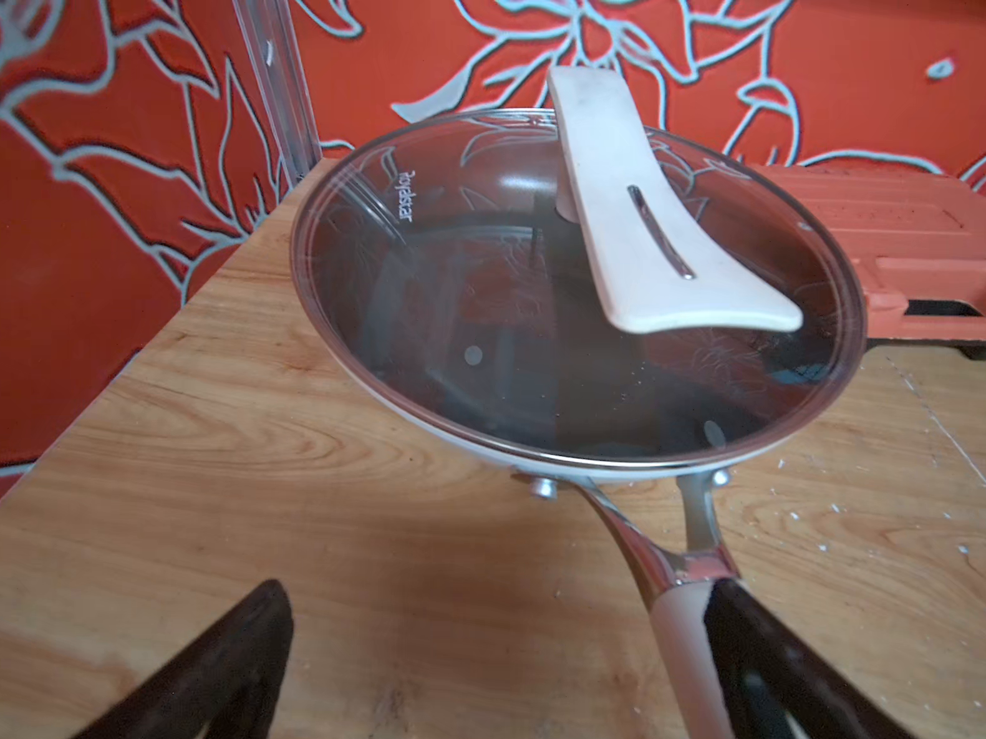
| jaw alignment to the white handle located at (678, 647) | 5.1cm to the right, then 3.2cm down |
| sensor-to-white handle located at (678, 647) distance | 11.7cm |
